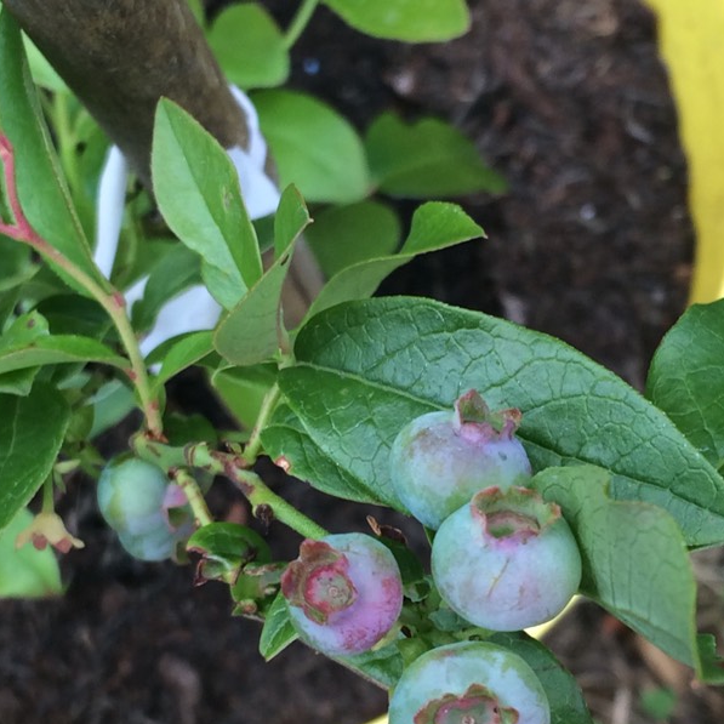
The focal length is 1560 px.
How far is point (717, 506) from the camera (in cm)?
14.0
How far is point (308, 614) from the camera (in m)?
0.137
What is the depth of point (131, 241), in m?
0.225
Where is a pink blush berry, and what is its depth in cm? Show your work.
Pixel: (343, 593)
Opposite edges: (337, 655), (349, 534)
Size in pixels = sqrt((349 - 337)^2 + (655 - 534)^2) = 122 px
Real size ≈ 1.1 cm
Depth = focal length * real size / size in pixels = 1560 * 1.1 / 122 = 14.1 cm
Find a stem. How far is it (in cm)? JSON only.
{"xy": [80, 279], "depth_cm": 17.4}
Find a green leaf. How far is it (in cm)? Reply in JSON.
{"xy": [509, 370], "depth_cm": 15.0}
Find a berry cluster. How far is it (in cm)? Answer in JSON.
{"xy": [475, 577], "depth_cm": 13.0}
